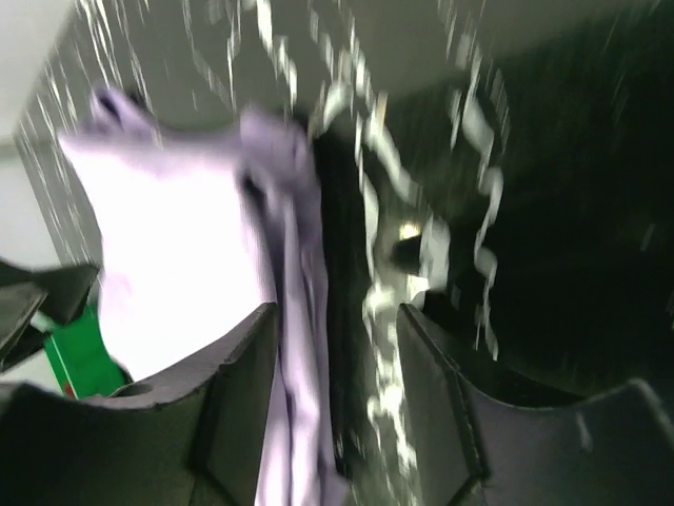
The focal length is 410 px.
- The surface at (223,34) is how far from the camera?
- 17.9 centimeters
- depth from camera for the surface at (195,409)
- 6.4 centimeters
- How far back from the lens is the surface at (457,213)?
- 12.4 centimeters
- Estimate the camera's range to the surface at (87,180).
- 26.7 centimeters
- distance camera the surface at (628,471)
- 3.5 centimeters
